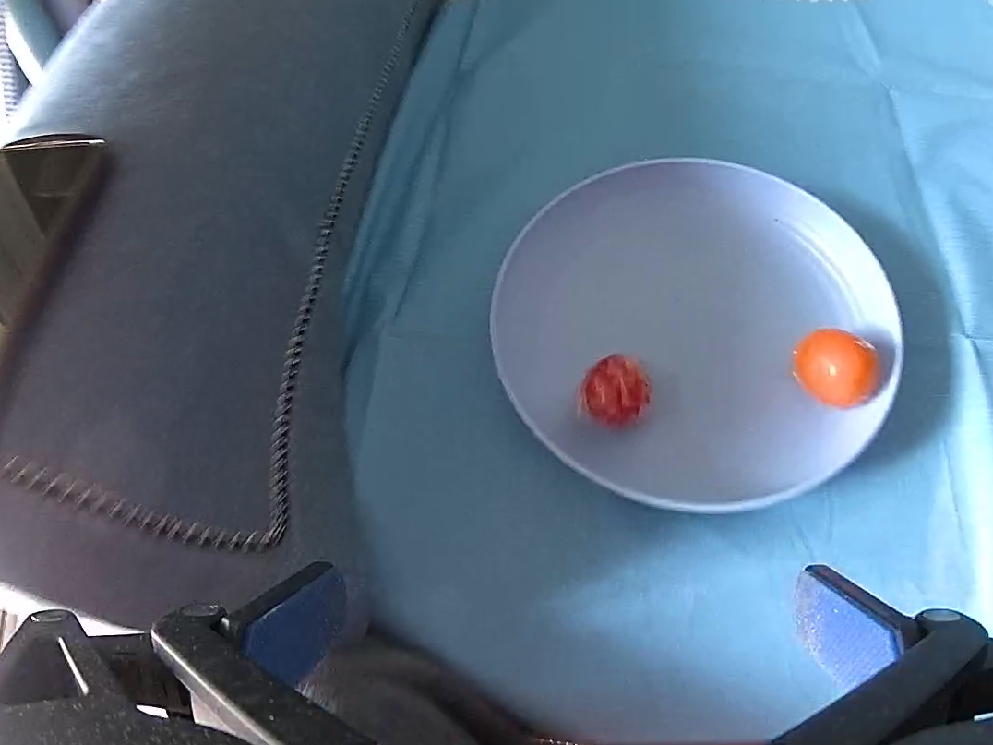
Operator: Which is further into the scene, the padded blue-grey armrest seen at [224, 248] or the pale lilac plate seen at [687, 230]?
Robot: Of the padded blue-grey armrest seen at [224, 248] and the pale lilac plate seen at [687, 230], the one with the larger depth is the pale lilac plate.
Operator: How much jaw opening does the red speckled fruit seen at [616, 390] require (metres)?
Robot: For the red speckled fruit seen at [616, 390], the width is 0.03 m.
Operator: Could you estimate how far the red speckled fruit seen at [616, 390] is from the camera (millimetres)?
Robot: Along the camera's viewing axis, the red speckled fruit seen at [616, 390] is 302 mm out.
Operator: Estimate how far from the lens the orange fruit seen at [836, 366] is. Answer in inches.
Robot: The camera is separated from the orange fruit seen at [836, 366] by 12 in.
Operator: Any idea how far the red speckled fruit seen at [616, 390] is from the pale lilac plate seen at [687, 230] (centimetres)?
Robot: Going straight from the red speckled fruit seen at [616, 390] to the pale lilac plate seen at [687, 230] covers 11 cm.
